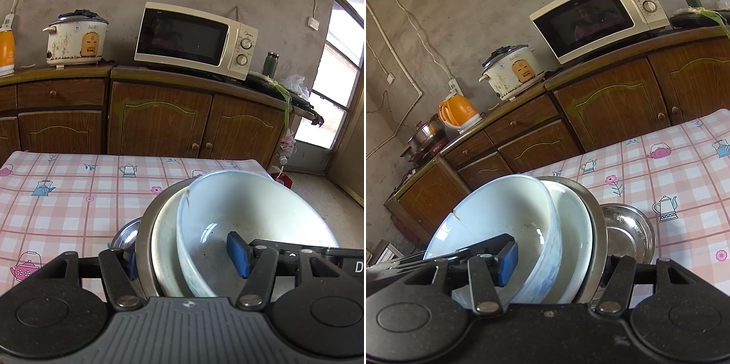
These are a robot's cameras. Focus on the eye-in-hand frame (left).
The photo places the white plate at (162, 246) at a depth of 9.4cm.
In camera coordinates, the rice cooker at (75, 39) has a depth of 60.8cm.
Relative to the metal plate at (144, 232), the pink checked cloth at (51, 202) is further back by 31.0cm.
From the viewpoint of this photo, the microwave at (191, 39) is 65.7cm away.
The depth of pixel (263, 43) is 104.5cm.
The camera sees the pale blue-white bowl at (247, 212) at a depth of 16.8cm.
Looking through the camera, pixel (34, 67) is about 70.1cm away.
